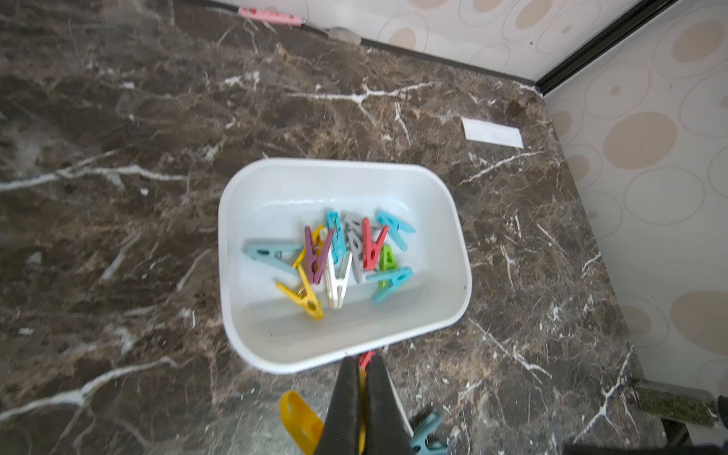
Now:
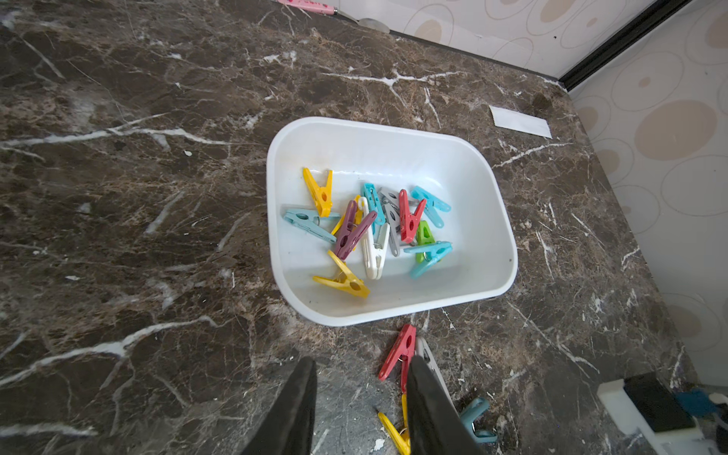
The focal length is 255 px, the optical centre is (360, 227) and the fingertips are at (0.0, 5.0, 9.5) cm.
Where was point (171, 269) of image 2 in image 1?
[129, 313]
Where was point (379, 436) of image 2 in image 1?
out of view
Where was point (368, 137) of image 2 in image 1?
[328, 172]
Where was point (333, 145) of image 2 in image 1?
[293, 180]
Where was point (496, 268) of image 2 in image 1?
[453, 293]
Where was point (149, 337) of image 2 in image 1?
[109, 383]
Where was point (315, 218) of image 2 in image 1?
[277, 252]
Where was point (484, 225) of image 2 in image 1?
[443, 249]
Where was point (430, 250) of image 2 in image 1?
[391, 277]
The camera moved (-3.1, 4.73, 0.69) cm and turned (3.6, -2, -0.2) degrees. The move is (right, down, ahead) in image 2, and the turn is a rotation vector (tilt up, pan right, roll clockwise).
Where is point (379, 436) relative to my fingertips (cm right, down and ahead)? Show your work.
Match in image 1: out of view, so can't triangulate
Estimated depth ≈ 22.5 cm
Right of the camera ≈ 1.7 cm
Down from the camera ≈ 17.3 cm
From the fingertips = (right, down, depth) - fingertips = (1.7, 17.3, 22.5) - (0.0, 5.0, 9.5) = (1.7, 12.3, 13.0) cm
Between the fingers? no
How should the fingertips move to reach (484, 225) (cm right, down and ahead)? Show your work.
Match in image 1: (443, 249)
Lens distortion: small
Corrected for the turn = (443, 249) rotated by (-3.6, 2, 0.2) degrees = (454, 266)
Parallax in y = 266 - 225 = 41 px
Pixels from centre = 266 - 227 = 39 px
Depth = (focal length * move down - pixels from centre * move ahead) / parallax = (255 * 4.73 - 39 * 0.69) / 41 = (1206.15 - 26.91) / 41 = 1179.24 / 41 = 28.8 cm
Right of the camera = (x - centre x) * depth / focal length = (484 - 360) * 28.8 / 255 = 14.0 cm
Down from the camera = (y - centre y) * depth / focal length = (225 - 227) * 28.8 / 255 = -0.2 cm
From the fingertips = (right, down, depth) - fingertips = (14.0, -0.2, 28.8) - (0.0, 5.0, 9.5) = (14.0, -5.2, 19.3) cm
Between the fingers? no
